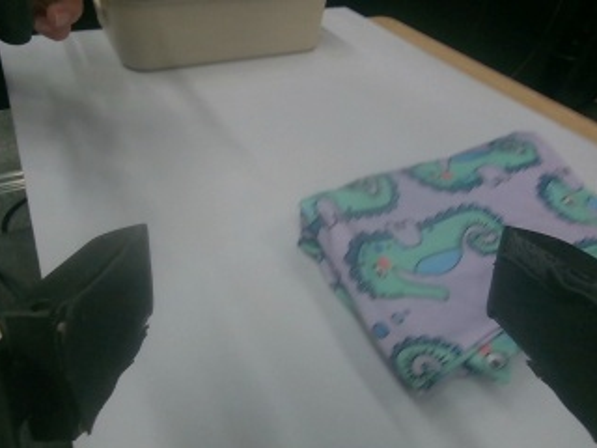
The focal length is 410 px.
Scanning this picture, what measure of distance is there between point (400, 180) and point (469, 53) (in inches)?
55.74

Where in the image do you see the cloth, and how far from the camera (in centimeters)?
(461, 243), 26.2 centimeters

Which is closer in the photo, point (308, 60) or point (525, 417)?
point (525, 417)

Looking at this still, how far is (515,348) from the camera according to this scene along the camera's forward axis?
0.200 metres

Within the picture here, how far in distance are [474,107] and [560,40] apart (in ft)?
4.200

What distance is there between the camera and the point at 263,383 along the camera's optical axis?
0.673 ft

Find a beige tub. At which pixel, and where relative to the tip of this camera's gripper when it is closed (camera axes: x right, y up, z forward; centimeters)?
[211, 28], offset (-9.8, 21.8, 32.1)

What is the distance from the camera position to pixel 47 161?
1.023 ft

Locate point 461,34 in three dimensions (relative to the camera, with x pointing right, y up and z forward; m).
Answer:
(0.570, 0.665, 1.443)

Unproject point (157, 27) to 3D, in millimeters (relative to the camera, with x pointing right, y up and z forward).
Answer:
(-144, 200, 404)

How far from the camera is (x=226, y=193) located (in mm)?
307

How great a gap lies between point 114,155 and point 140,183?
4.5cm

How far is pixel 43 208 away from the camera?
275 millimetres

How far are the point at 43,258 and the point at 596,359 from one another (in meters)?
0.272

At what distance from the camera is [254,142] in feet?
1.179

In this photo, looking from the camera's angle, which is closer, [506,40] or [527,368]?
[527,368]

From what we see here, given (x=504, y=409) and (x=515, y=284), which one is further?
(x=504, y=409)

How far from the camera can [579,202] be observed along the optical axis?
1.008ft

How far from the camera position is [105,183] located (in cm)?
29.9
